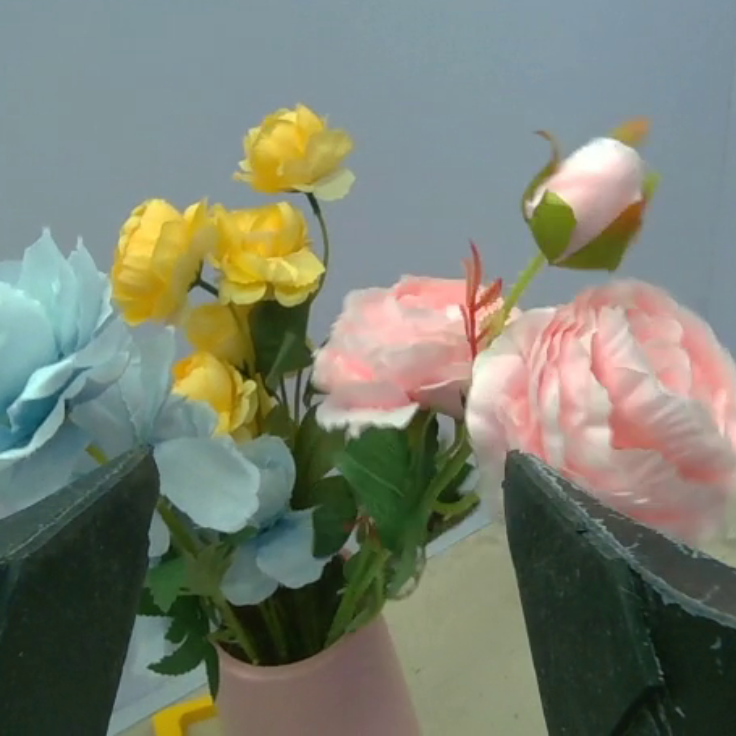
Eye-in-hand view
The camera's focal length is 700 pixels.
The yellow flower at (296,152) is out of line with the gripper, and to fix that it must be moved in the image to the right.
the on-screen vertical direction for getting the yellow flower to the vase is down
